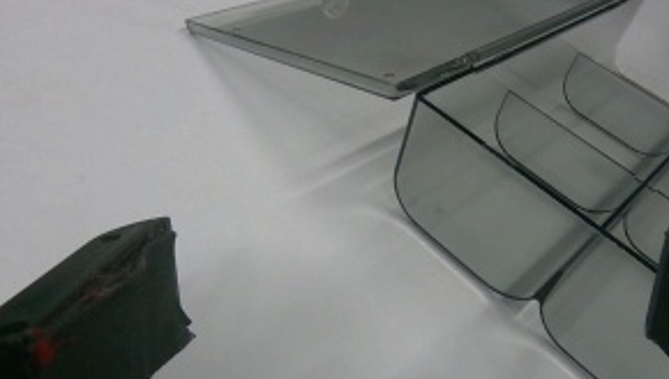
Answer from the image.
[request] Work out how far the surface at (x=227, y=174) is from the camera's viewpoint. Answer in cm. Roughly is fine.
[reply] About 17 centimetres
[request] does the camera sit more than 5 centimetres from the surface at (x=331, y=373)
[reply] Yep
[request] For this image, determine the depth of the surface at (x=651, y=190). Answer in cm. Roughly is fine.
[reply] About 20 centimetres
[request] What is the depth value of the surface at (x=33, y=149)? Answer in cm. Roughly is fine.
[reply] About 17 centimetres
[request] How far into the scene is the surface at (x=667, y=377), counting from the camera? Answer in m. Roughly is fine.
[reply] About 0.13 metres
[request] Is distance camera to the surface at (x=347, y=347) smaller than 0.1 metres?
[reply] Nope
